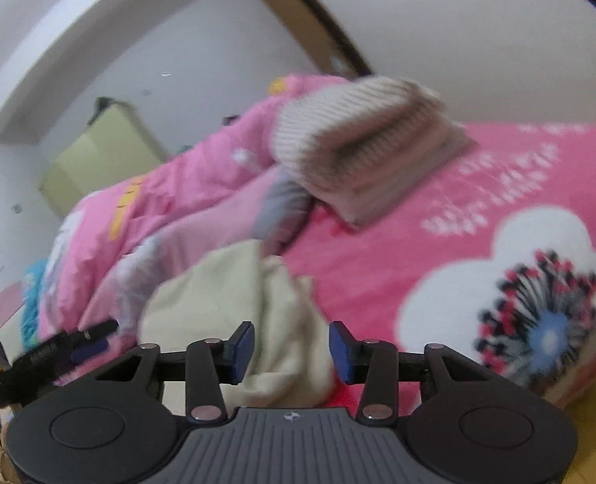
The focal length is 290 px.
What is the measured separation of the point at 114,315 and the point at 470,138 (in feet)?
2.524

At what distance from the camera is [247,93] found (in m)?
2.249

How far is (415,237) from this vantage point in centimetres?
30.8

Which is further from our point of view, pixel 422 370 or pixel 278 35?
pixel 278 35

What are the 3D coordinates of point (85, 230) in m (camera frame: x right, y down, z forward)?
(-0.558, -0.039, 0.636)

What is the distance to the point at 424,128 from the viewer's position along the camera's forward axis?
1.156 ft

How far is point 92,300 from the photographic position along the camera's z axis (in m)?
0.577

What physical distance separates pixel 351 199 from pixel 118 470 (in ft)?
1.270

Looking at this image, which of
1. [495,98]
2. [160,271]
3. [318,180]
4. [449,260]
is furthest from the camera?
[495,98]

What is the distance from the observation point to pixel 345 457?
0.139 feet

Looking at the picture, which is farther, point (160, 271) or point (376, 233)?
point (160, 271)

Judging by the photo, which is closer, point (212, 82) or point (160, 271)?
point (160, 271)

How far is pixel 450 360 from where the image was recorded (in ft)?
0.258

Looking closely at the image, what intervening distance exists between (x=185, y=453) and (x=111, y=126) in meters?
2.499

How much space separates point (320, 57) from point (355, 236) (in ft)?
6.966

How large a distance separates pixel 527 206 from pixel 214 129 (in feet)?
8.047

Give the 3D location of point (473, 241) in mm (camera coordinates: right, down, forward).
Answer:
(163, -3, 242)

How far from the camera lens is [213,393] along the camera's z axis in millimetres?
63

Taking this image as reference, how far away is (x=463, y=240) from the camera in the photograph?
25.1 centimetres

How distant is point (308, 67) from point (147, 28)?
1518 mm

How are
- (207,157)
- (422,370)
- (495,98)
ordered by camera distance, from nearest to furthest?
(422,370)
(207,157)
(495,98)

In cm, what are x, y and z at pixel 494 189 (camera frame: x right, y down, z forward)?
(21.7, -6.2, 27.4)

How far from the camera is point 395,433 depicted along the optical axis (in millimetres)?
50
